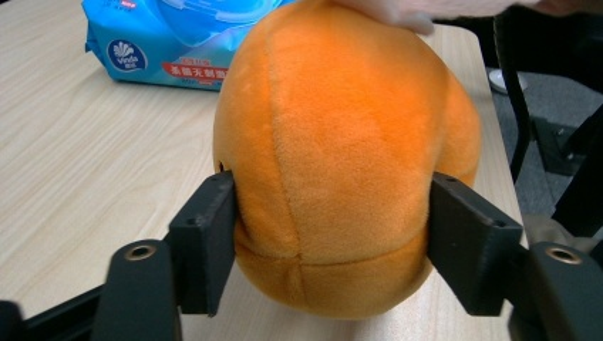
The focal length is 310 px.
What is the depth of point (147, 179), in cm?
21.3
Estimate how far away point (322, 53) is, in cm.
8.4
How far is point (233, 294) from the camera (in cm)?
16.3
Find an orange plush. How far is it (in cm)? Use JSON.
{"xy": [346, 115], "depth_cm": 7.9}
